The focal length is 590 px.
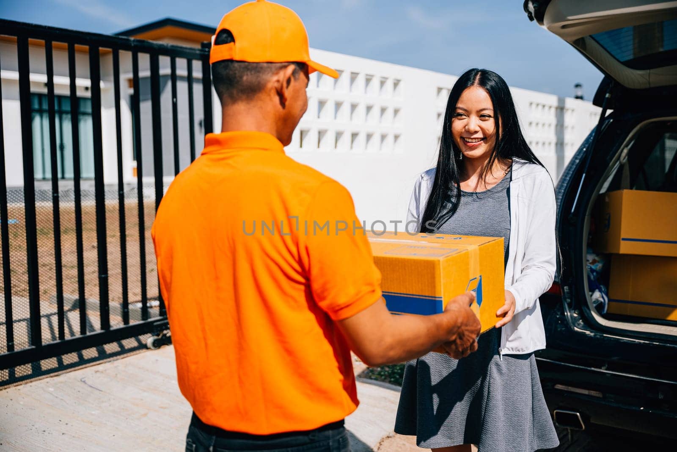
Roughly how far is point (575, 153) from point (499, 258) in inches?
58.5

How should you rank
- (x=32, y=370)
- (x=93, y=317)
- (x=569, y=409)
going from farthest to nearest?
(x=93, y=317)
(x=32, y=370)
(x=569, y=409)

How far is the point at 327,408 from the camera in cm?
127

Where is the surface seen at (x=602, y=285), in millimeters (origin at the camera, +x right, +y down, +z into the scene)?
(1465, 328, 3248)

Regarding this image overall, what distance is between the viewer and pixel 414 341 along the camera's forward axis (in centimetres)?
130

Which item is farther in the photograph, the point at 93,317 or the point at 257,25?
the point at 93,317

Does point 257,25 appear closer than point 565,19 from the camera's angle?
Yes

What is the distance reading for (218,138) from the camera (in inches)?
51.4

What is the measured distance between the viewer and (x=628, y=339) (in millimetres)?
2559

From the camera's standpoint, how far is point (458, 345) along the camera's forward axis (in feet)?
5.19

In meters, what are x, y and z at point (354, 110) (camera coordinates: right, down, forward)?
(0.20, -1.46, 7.39)

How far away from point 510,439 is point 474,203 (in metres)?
0.86

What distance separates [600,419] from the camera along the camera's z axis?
8.23 ft

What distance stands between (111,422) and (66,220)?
8413 millimetres

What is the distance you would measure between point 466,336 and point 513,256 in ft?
2.03

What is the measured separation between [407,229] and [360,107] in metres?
5.15

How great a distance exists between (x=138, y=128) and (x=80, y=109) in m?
14.1

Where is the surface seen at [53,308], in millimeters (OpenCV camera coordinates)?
(-2687, 774, 5523)

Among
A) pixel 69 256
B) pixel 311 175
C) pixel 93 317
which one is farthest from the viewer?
pixel 69 256

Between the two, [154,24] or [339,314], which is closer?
[339,314]

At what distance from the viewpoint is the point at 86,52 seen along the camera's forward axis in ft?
46.9

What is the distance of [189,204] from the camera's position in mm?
1275

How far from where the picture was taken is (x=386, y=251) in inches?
68.4
